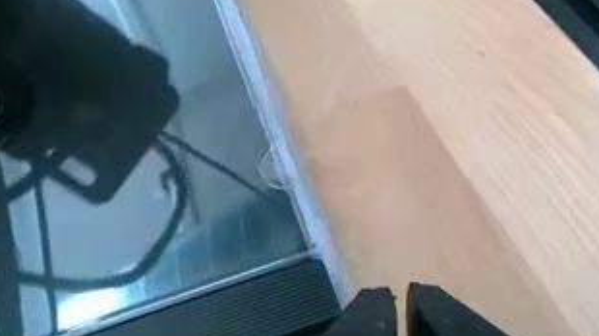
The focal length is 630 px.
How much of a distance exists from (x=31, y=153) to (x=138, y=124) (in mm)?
25

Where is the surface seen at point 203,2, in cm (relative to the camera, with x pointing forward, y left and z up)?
(17.3, 2.6, 4.4)

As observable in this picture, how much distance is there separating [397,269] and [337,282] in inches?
0.53

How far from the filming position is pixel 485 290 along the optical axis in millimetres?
121

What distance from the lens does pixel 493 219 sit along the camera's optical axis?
13.0 centimetres

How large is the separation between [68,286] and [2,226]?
24 millimetres

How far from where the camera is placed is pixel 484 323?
0.280 feet

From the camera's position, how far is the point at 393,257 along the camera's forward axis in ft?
0.42

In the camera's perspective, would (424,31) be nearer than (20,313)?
No

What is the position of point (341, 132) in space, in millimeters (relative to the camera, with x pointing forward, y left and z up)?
(147, -10, 8)

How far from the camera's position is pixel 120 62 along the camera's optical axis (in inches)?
6.40

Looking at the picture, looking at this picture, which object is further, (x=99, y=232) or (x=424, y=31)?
(x=424, y=31)

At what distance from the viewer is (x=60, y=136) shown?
15.2cm

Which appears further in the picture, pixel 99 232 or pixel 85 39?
pixel 85 39

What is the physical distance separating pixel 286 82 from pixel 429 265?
0.199 feet

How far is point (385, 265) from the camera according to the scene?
0.415 ft

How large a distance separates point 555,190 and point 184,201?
80 mm

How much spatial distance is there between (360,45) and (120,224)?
75 millimetres

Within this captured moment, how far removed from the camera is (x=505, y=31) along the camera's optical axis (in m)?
0.16

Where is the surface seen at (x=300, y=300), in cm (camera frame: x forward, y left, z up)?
(11.9, 0.0, -2.5)

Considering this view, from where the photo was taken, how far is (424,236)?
129 mm
